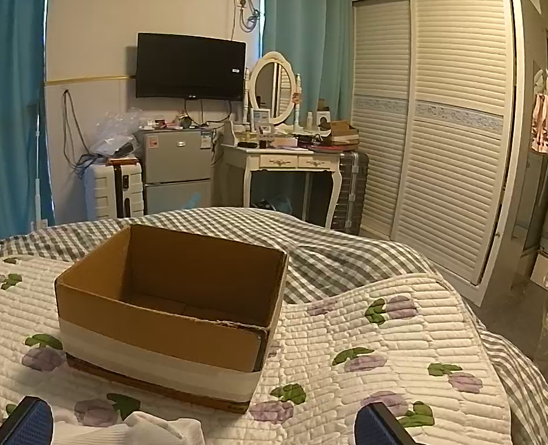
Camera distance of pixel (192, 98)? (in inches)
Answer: About 88.3 inches.
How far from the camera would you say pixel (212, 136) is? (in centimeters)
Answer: About 211.8 centimeters.
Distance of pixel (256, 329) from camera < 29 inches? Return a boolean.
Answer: True
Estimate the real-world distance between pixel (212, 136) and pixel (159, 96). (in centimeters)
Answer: About 45.3 centimeters.
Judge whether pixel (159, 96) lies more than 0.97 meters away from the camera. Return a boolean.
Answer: True
